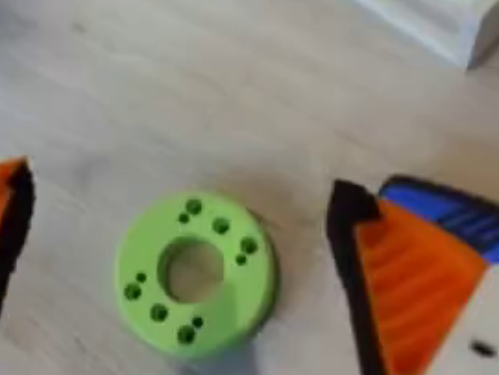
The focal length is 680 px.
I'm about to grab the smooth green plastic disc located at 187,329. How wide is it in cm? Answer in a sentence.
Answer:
To fit around the smooth green plastic disc located at 187,329, the fingers should spread 8.9 cm.
